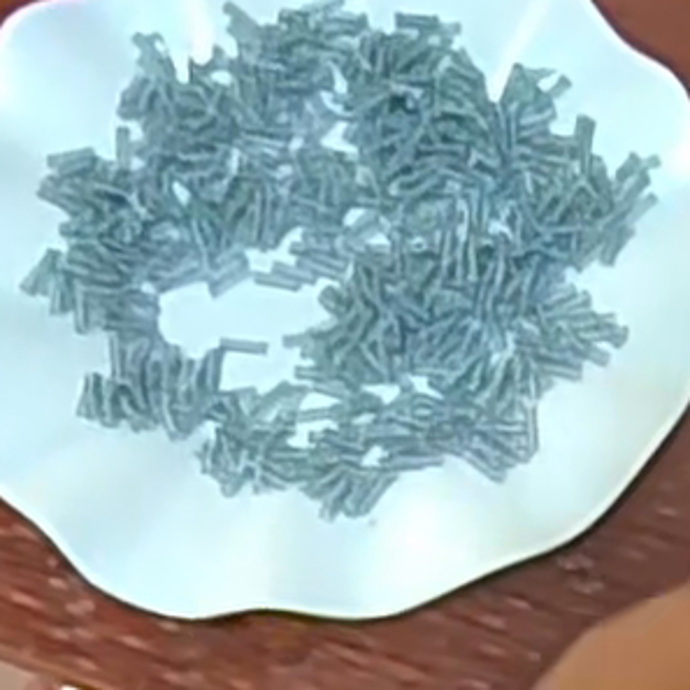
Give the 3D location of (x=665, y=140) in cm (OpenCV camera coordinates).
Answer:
(7.9, -5.1, 38.6)

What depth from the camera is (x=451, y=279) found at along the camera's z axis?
1.268ft

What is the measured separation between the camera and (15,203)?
39.2 centimetres

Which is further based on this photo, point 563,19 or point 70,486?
point 563,19

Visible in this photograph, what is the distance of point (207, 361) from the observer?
0.381m

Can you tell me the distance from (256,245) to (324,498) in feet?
0.239

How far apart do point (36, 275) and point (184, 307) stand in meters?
0.035

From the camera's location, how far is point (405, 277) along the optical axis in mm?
389

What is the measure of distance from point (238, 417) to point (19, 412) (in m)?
0.049

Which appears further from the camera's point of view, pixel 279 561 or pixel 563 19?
pixel 563 19

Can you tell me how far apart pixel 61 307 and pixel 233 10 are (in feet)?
0.301

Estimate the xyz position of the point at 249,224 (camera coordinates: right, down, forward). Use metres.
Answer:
(-0.023, -0.030, 0.399)

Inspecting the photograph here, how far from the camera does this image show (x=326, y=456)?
1.200 ft

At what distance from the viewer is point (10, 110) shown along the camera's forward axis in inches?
15.77

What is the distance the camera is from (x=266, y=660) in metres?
0.354

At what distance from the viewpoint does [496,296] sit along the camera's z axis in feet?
1.255

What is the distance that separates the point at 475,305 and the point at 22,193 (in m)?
0.112

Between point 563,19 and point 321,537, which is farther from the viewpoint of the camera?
point 563,19

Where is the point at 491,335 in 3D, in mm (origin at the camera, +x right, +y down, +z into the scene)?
(35, -2, 379)

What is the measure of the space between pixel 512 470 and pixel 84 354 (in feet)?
0.342

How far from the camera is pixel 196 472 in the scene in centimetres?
36.3
